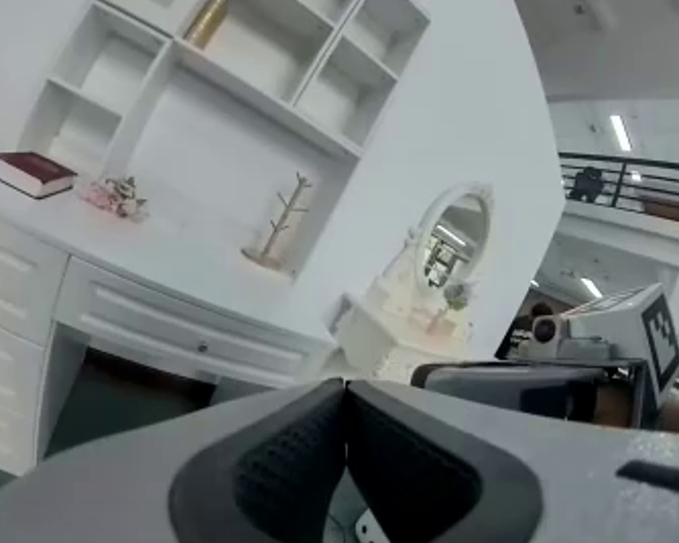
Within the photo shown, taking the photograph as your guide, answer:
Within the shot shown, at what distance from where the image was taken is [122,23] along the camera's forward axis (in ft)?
1.961

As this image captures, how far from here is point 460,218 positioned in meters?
1.645

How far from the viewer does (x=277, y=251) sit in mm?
1141

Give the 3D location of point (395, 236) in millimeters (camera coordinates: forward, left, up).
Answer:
(1466, -272, 166)

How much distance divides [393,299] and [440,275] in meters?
0.384

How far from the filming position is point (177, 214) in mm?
1020

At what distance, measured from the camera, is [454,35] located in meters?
1.205

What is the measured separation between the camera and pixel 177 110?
2.964 ft

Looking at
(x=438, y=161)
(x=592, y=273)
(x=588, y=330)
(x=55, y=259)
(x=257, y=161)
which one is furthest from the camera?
(x=592, y=273)

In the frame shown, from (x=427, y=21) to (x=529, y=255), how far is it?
176.1 cm

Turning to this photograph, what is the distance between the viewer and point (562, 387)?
13.0 cm

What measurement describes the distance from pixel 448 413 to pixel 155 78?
3.387 feet

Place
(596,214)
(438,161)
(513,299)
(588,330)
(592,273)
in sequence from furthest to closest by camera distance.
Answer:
(592,273) > (596,214) > (513,299) > (438,161) > (588,330)

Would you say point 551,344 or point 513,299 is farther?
point 513,299

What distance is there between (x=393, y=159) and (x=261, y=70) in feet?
2.221

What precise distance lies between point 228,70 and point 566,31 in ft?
18.048

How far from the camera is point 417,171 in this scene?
1386mm

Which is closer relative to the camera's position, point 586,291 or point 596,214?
point 596,214

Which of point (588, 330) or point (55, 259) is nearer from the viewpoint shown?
point (588, 330)

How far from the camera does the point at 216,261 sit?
85.5 centimetres

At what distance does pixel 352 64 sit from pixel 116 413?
5.207 feet

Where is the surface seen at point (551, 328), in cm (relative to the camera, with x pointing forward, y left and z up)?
(19.1, -14.7, -4.3)

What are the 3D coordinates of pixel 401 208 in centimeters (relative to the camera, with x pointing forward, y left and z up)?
(142.2, -29.7, 29.8)
